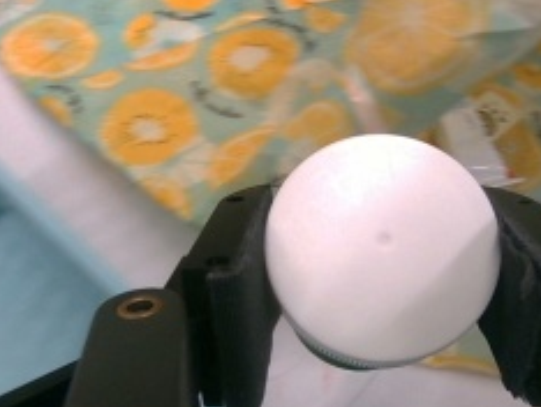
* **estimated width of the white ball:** 38 mm.
